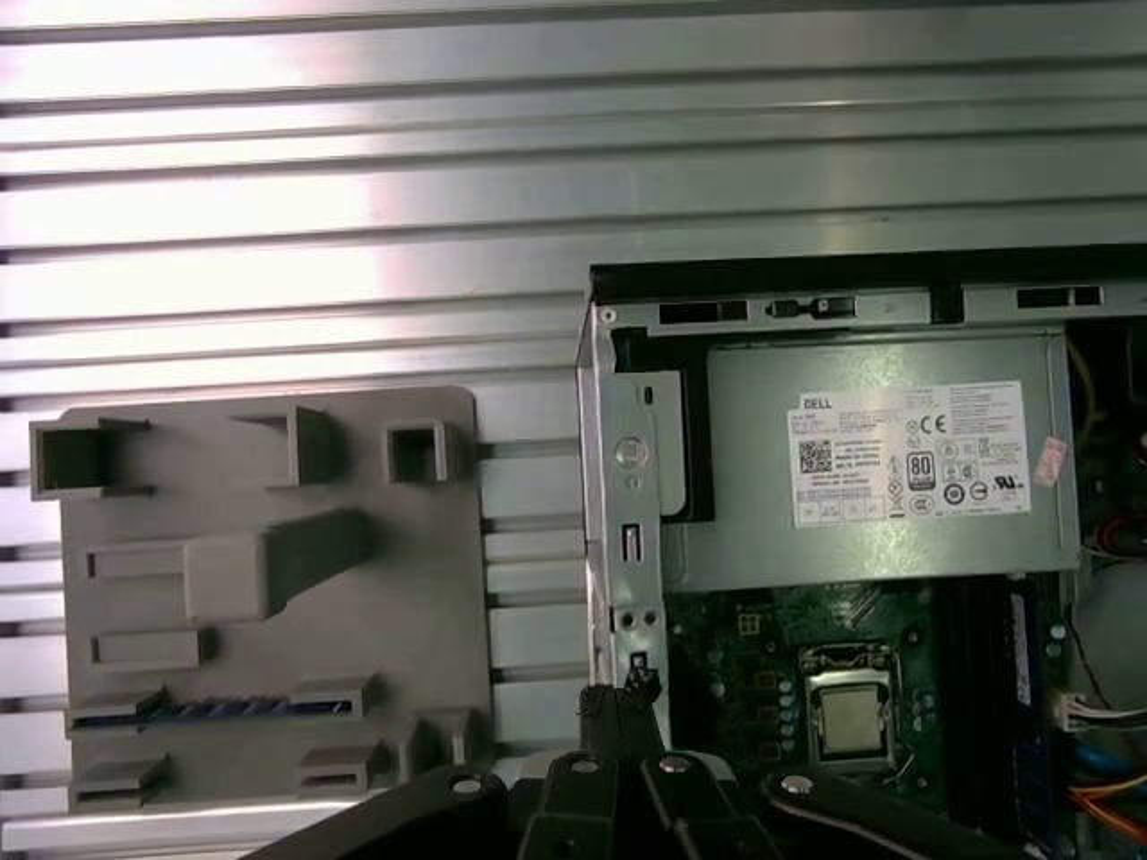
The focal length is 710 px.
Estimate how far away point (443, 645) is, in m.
0.370
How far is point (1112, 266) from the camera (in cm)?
21.8
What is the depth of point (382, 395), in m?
0.375
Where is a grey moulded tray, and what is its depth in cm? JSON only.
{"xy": [276, 590], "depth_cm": 24.1}
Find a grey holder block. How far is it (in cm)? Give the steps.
Position in the image: (241, 577)
Opposite edges: (268, 530), (284, 609)
Size in the image = √((284 − 268)² + (609 − 530)²) = 81 px
Physical size ≈ 2.9 cm
Depth = focal length × physical size ÷ size in the image = 710 × 2.9 ÷ 81 = 25.4 cm
